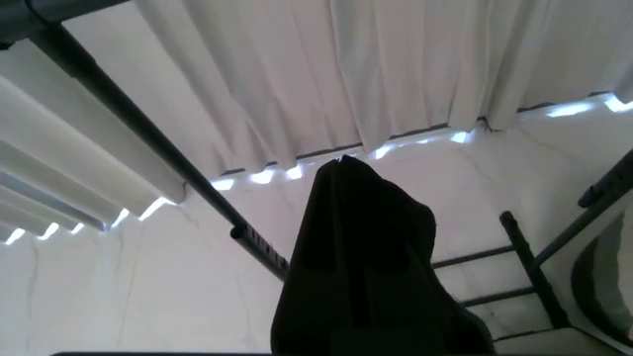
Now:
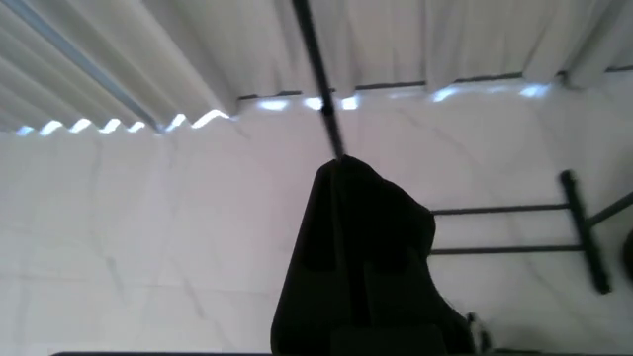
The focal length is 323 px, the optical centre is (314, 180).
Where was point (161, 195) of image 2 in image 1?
[109, 300]
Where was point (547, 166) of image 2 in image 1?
[487, 211]
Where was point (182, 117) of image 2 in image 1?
[126, 211]
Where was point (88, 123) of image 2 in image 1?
[23, 232]
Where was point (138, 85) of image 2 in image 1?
[73, 189]
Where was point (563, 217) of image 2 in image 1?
[511, 259]
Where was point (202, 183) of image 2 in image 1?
[152, 279]
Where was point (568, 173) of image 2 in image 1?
[508, 213]
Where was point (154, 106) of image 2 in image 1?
[94, 206]
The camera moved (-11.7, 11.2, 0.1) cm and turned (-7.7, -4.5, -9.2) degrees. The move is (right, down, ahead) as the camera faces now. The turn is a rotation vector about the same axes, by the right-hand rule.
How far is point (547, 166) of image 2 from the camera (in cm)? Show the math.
Match in image 1: (487, 211)
Lens distortion: small
Corrected for the turn = (487, 211) rotated by (7.7, 4.5, 9.2) degrees = (515, 198)
Disparity in x = 515 - 547 = -32 px
Pixels from centre = 515 - 314 = 201 px
Depth = (focal length × move right - pixels from centre × move ahead) / disparity = (323 × (-11.7) - 201 × 0.1) / (-32) = (-3779.1 - 20.1) / (-32) = -3799.2 / (-32) = 118.7 cm
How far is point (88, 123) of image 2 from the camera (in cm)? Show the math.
Match in image 1: (23, 232)
Lens distortion: small
Corrected for the turn = (23, 232) rotated by (7.7, 4.5, 9.2) degrees = (66, 144)
Disparity in x = 66 - 88 = -22 px
Pixels from centre = 66 - 314 = -248 px
Depth = (focal length × move right - pixels from centre × move ahead) / disparity = (323 × (-11.7) - (-248) × 0.1) / (-22) = (-3779.1 - (-24.8)) / (-22) = -3754.3 / (-22) = 170.7 cm
